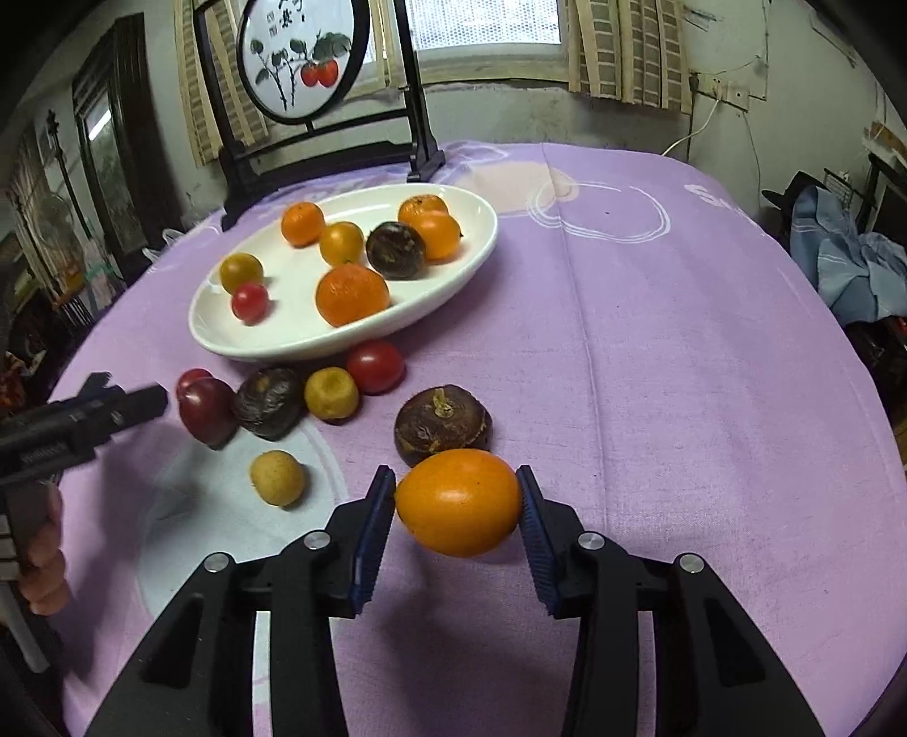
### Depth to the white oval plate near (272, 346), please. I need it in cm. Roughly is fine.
16 cm

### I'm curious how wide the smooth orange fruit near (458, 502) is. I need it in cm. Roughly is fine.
4 cm

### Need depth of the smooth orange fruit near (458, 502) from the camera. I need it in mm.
96 mm

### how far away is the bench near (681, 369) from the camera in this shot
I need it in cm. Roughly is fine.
17 cm

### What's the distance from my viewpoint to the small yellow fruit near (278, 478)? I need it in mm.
135 mm

